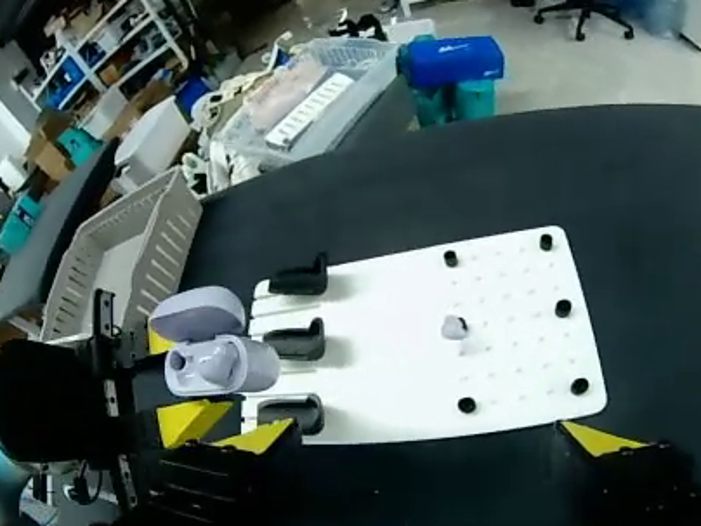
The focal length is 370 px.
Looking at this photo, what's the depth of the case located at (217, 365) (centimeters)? The distance from the camera to the case located at (217, 365) is 13.2 centimeters.
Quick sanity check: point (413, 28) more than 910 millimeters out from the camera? Yep
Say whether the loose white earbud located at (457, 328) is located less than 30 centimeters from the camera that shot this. Yep
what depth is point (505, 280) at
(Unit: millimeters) From the viewpoint of this photo, point (505, 280) is 268 millimeters away.
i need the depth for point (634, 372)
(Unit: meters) The depth of point (634, 372) is 0.195 meters.
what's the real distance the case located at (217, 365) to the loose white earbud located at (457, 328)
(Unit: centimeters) In the real scene, the case located at (217, 365) and the loose white earbud located at (457, 328) are separated by 15.9 centimeters, point to point.
